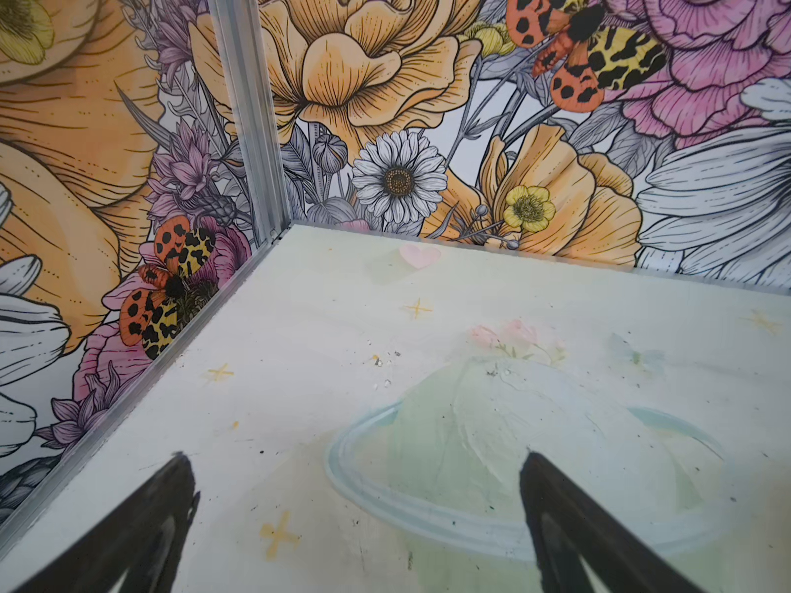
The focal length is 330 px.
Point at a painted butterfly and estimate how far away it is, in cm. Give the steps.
Pixel: (158, 312)
Endpoints: (143, 346), (202, 228)
Size in the image = sqrt((202 - 143)^2 + (346 - 228)^2) = 132 px
Real size ≈ 14.3 cm
Depth = focal length * real size / size in the image = 330 * 14.3 / 132 = 35.8 cm
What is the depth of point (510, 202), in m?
0.431
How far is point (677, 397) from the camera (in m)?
0.265
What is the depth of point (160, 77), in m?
0.327
